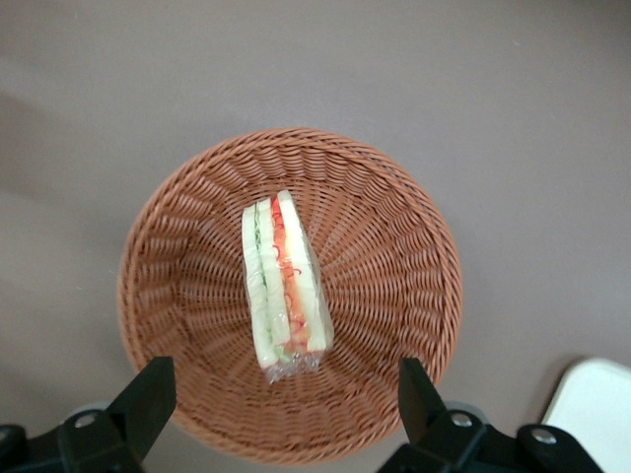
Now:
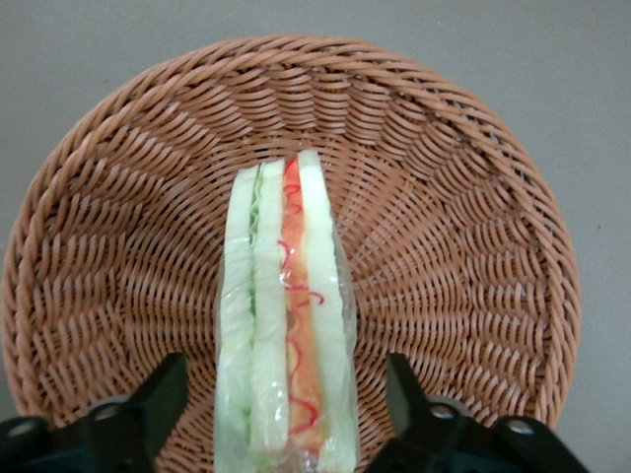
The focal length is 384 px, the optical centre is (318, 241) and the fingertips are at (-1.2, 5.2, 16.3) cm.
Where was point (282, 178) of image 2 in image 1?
[270, 210]
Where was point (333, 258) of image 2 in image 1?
[303, 249]
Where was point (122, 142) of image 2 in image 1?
[175, 204]
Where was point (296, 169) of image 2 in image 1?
[277, 203]
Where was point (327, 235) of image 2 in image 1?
[300, 237]
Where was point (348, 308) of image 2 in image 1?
[316, 275]
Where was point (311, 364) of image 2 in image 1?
[298, 302]
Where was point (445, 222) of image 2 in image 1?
[377, 219]
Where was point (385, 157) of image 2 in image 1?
[332, 185]
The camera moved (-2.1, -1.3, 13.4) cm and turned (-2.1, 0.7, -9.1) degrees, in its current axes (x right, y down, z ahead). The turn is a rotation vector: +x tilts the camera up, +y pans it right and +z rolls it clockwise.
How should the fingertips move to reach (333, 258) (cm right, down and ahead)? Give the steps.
Same point in image 1: (303, 249)
Lens distortion: small
Corrected for the turn = (303, 249) rotated by (2.1, -0.7, 9.1) degrees = (298, 232)
Parallax in x = 298 − 333 = -35 px
Pixels from centre = 298 − 318 = -20 px
Depth = (focal length × move right − pixels from centre × move ahead) / parallax = (384 × (-2.1) − (-20) × 13.4) / (-35) = (-806.4 − (-268)) / (-35) = -538.4 / (-35) = 15.4 cm
Right of the camera = (x − centre x) × depth / focal length = (333 − 318) × 15.4 / 384 = 0.6 cm
Down from the camera = (y − centre y) × depth / focal length = (258 − 241) × 15.4 / 384 = 0.7 cm
From the fingertips = (right, down, depth) − fingertips = (0.6, 0.7, 15.4) − (-1.2, 5.2, 16.3) = (1.8, -4.5, -0.9) cm
Between the fingers? no
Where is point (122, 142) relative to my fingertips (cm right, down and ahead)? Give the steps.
Same point in image 1: (175, 204)
Lens distortion: small
Corrected for the turn = (175, 204) rotated by (2.1, -0.7, 9.1) degrees = (178, 167)
Parallax in x = 178 − 122 = 56 px
Pixels from centre = 178 − 318 = -140 px
Depth = (focal length × move right − pixels from centre × move ahead) / parallax = (384 × (-2.1) − (-140) × 13.4) / 56 = (-806.4 − (-1876)) / 56 = 1069.6 / 56 = 19.1 cm
Right of the camera = (x − centre x) × depth / focal length = (122 − 318) × 19.1 / 384 = -9.7 cm
Down from the camera = (y − centre y) × depth / focal length = (142 − 241) × 19.1 / 384 = -4.9 cm
From the fingertips = (right, down, depth) − fingertips = (-9.7, -4.9, 19.1) − (-1.2, 5.2, 16.3) = (-8.5, -10.1, 2.8) cm
Between the fingers? no
